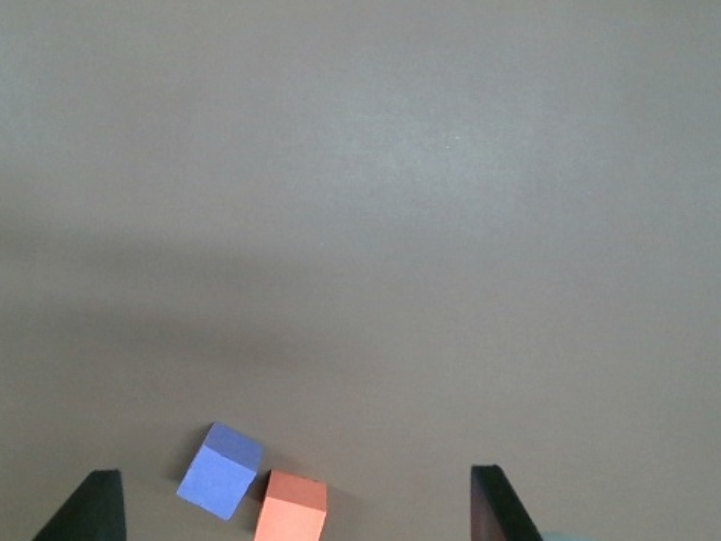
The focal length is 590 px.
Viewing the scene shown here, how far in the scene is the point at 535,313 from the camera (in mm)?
627

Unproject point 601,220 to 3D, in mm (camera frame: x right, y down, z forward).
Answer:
(249, -52, 619)

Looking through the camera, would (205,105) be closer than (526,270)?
Yes

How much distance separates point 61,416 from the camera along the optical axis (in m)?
0.61

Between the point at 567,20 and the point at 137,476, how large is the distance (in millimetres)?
646

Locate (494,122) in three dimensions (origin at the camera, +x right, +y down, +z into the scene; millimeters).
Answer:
(135, -149, 598)

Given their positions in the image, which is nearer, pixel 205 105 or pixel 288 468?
pixel 205 105

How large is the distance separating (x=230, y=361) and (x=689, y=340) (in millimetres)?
489

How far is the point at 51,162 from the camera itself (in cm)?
57.1

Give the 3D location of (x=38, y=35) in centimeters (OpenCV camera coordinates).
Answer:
(-31.4, -22.9, 55.5)

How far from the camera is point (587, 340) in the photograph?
2.083 ft

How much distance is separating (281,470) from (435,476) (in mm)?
166

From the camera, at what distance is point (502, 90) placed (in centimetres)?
59.4

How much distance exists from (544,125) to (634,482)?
40.2 centimetres

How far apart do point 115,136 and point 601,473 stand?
2.050ft

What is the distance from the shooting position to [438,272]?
61.4cm

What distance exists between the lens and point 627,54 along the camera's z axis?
598 mm

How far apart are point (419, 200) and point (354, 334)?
0.504ft

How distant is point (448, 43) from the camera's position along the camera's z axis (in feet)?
1.92

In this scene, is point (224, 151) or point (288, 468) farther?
point (288, 468)

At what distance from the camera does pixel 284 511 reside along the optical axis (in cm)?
58.0
